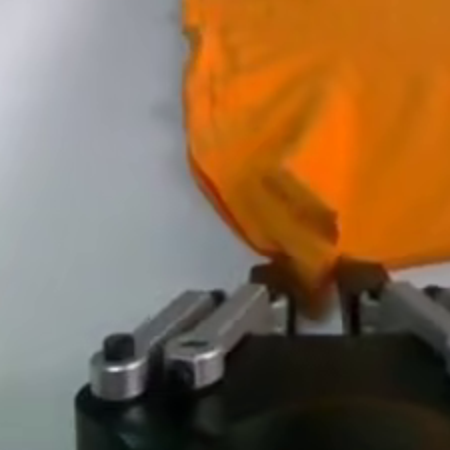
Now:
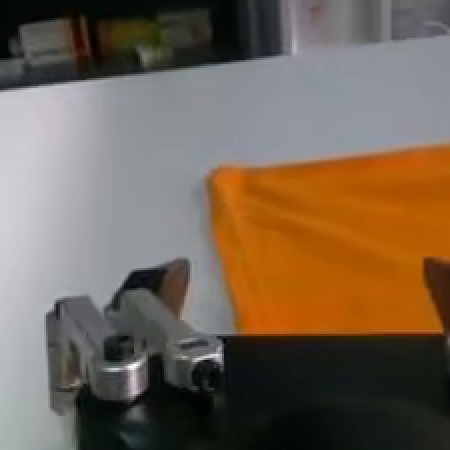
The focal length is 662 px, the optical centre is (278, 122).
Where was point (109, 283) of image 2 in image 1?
[79, 161]
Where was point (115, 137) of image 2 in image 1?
[116, 18]
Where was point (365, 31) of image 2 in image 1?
out of view
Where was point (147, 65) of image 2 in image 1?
out of view
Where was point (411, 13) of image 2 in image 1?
out of view
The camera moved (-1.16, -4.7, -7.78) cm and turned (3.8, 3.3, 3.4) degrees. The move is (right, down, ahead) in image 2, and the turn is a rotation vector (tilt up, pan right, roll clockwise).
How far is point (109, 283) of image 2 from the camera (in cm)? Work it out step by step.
In image 1: (79, 161)
Lens distortion: small
With the camera's turn undone = (79, 161) rotated by (-3.8, -3.3, -3.4) degrees = (39, 220)
Parallax in x = 39 - 109 = -70 px
Pixels from centre = 39 - 278 = -239 px
Depth = (focal length * move right - pixels from centre * move ahead) / parallax = (662 * (-1.16) - (-239) * (-7.78)) / (-70) = (-767.92 - 1859.42) / (-70) = -2627.34 / (-70) = 37.5 cm
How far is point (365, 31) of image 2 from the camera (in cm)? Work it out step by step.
In image 1: out of view, so can't triangulate
Estimated depth: about 171.2 cm
